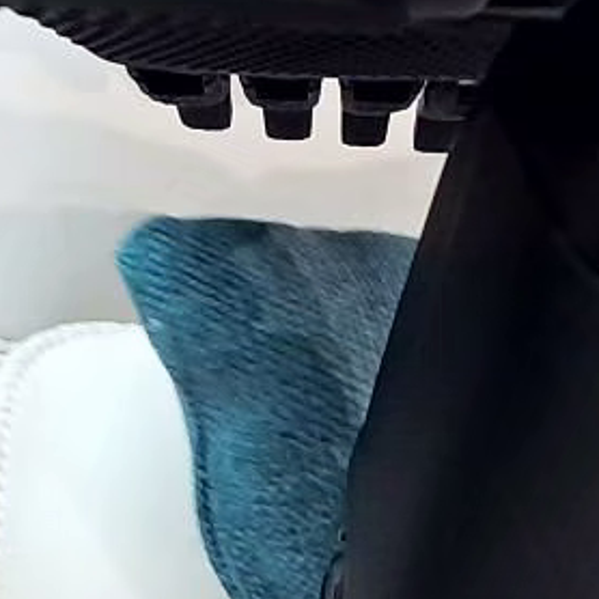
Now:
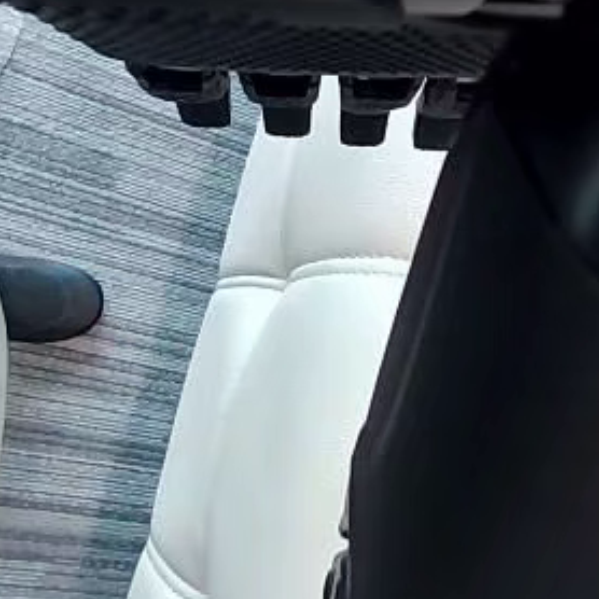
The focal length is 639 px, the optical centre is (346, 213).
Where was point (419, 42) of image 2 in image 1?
on the gripper
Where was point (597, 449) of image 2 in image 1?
on the gripper
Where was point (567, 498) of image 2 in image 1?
on the gripper
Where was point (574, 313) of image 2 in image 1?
on the gripper
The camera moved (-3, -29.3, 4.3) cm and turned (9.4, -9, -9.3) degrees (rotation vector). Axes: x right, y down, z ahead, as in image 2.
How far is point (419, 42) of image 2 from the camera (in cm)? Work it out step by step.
Same point in image 1: it moves with the camera, so can't triangulate
Depth by eye ≈ 6.3 cm
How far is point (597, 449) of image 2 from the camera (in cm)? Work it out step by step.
Same point in image 1: it moves with the camera, so can't triangulate
Depth by eye ≈ 4.9 cm
